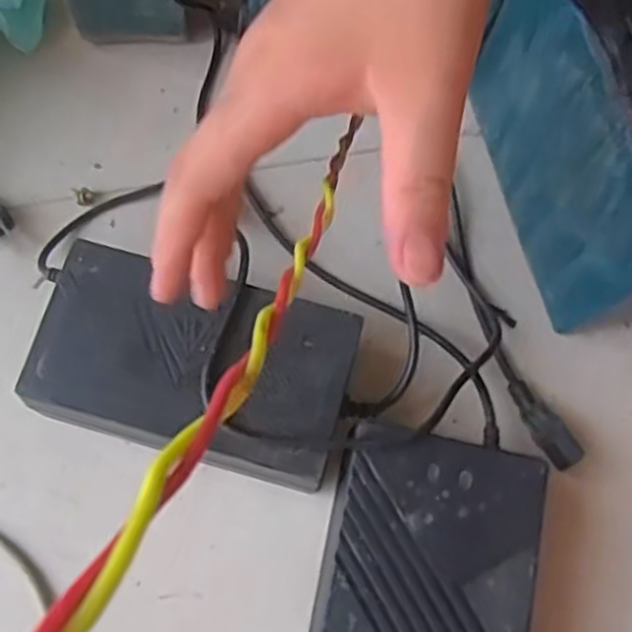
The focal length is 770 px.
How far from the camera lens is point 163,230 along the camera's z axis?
0.822 ft

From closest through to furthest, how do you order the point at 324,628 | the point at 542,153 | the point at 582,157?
the point at 324,628 < the point at 582,157 < the point at 542,153

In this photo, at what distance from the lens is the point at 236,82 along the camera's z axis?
23.2 cm

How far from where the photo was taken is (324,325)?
1.343 ft

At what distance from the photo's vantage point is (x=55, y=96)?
505 millimetres

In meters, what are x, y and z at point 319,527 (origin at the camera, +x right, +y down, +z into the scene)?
(0.002, 0.114, 0.417)

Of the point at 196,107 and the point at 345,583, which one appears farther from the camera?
the point at 196,107

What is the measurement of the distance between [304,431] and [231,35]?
282 millimetres

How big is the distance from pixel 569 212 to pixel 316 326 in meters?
0.144

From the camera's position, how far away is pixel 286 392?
39.3cm

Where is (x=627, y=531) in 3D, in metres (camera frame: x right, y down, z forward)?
(0.170, 0.118, 0.435)

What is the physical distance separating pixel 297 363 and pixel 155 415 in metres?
0.077

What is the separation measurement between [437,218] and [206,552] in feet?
0.871

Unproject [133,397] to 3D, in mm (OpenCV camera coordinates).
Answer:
(-93, 42, 389)

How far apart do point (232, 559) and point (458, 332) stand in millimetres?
187

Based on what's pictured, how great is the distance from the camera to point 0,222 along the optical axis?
46.1 centimetres

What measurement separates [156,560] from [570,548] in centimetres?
22.7

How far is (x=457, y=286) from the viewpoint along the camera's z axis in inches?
18.72

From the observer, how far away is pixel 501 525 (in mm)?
380

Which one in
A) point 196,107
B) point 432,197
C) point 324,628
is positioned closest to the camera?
point 432,197

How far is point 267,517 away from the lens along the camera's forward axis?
419 mm

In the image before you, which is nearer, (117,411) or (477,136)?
(117,411)
